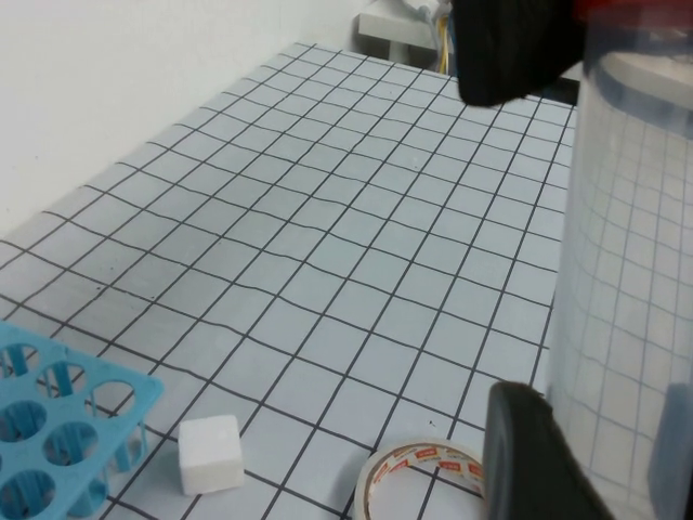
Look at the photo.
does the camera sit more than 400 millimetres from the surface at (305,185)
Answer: yes
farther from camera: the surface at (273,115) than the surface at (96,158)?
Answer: yes
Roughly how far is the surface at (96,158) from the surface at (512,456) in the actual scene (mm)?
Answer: 626 millimetres
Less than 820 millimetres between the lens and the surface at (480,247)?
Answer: yes
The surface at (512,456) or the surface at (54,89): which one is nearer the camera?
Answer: the surface at (512,456)
